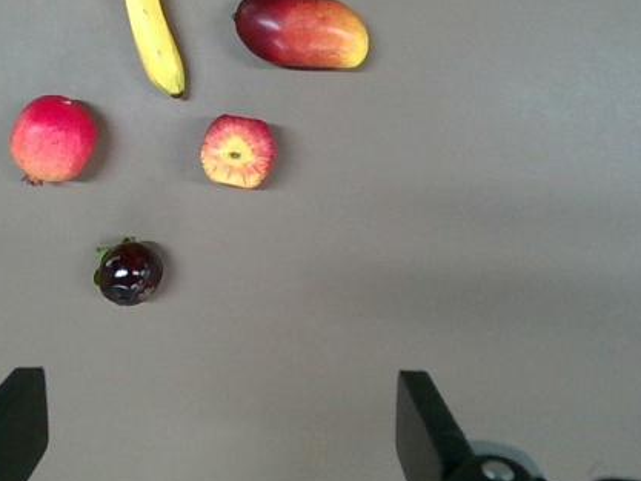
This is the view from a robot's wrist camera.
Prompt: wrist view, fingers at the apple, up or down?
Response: up

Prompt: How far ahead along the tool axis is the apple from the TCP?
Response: 36.1 cm

